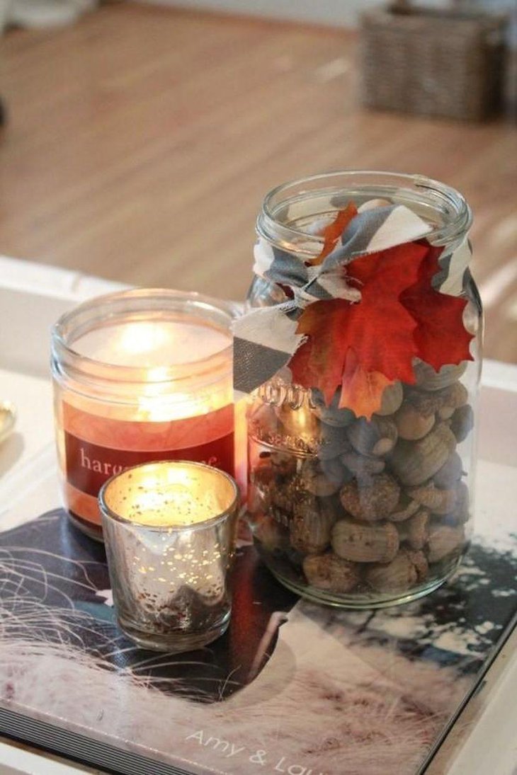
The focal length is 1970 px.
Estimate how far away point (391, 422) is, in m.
0.812
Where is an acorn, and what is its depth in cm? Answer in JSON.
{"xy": [365, 541], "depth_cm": 82.9}
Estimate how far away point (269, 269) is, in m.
0.826
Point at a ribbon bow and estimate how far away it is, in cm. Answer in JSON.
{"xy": [319, 284], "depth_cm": 79.3}
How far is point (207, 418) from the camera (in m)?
0.890
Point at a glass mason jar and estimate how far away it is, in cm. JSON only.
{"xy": [352, 463], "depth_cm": 82.3}
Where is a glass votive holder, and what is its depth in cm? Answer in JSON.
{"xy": [170, 552], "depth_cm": 80.8}
